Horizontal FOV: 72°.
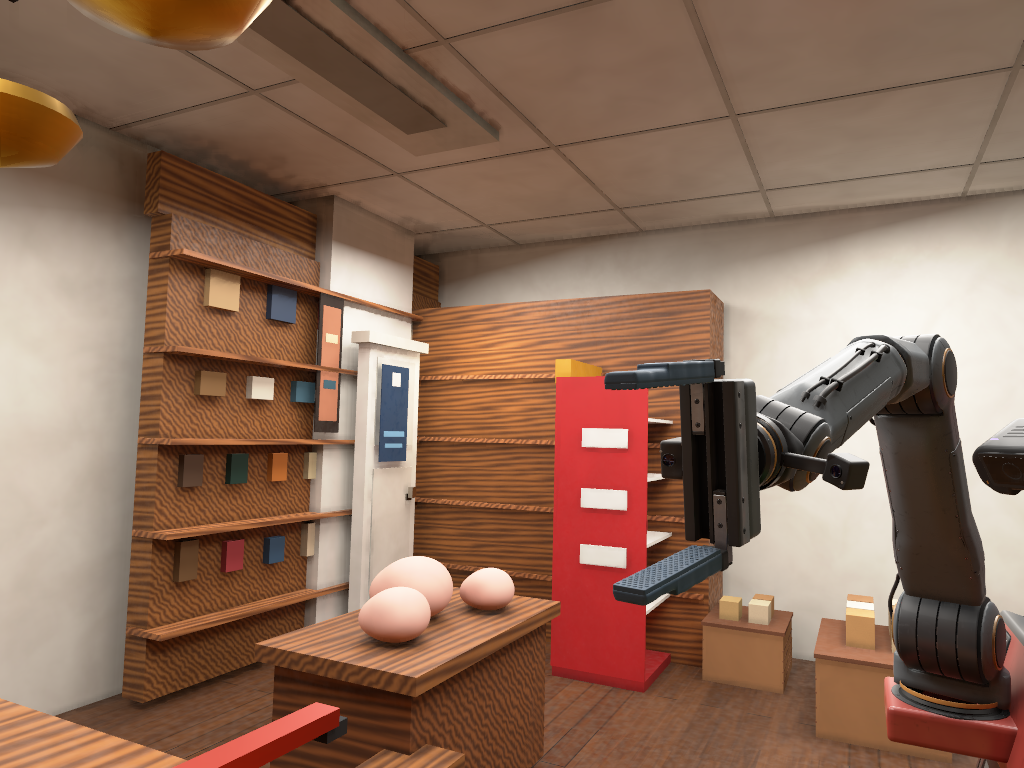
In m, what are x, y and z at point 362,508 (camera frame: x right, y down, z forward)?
(-1.044, 0.869, 4.906)

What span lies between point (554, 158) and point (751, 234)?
188.5cm

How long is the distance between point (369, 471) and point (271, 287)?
1.423m

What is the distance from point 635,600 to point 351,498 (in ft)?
15.975

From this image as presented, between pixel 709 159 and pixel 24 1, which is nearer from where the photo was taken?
pixel 24 1

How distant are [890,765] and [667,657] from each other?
1.563 m

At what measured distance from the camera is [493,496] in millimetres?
5466

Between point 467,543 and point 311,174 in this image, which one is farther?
point 467,543

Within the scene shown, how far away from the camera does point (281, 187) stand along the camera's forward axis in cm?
485.4

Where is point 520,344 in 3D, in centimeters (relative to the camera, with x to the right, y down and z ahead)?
(6.6, -30.7, 546.0)

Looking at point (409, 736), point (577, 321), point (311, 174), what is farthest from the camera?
point (577, 321)

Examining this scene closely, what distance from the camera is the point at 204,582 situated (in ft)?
13.390

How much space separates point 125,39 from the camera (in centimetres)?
303.6

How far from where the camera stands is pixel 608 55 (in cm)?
306.9

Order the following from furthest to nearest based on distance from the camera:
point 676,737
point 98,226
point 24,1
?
point 98,226 > point 676,737 > point 24,1

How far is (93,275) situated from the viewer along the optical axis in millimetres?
3866

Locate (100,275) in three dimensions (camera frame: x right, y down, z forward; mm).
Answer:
(-2285, -602, 3902)

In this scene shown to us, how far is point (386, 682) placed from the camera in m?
2.285

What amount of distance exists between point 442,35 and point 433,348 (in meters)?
3.119

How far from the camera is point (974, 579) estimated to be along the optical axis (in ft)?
3.292

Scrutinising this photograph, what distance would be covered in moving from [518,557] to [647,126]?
10.474 feet

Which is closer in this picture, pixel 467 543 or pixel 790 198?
pixel 790 198

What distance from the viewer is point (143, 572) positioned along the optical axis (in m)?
3.797
